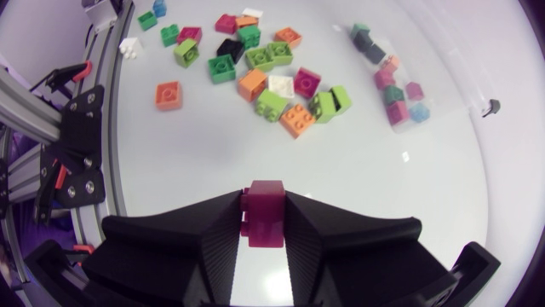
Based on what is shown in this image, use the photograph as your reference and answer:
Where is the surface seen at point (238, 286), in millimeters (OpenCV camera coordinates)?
(-32, 168, 183)

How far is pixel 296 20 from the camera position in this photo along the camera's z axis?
1.043ft

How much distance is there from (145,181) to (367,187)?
29.2 cm

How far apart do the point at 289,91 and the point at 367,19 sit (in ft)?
0.691

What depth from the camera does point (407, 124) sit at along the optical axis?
23.6 centimetres

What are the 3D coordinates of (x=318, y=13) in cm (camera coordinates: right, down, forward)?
(11.5, -28.0, 33.7)

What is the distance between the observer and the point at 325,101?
230mm

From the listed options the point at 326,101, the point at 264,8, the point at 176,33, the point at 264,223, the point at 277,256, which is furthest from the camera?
the point at 264,8

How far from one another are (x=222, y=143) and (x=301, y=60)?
0.590 ft

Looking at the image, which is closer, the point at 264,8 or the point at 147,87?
the point at 147,87

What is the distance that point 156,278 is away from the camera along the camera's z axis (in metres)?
0.029

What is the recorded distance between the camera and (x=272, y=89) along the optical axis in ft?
0.774

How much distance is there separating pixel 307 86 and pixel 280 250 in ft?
0.688

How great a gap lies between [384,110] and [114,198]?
0.416 meters

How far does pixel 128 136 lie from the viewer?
0.709 ft

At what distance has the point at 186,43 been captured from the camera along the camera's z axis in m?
0.233

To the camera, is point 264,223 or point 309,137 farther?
point 309,137

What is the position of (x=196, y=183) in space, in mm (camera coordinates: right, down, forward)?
(-80, 47, 213)

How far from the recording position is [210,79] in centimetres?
25.4

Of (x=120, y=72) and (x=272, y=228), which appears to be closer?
(x=272, y=228)

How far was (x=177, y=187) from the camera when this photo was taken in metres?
0.208

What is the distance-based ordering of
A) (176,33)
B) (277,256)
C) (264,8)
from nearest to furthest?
(277,256), (176,33), (264,8)

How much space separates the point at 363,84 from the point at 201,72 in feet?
0.856
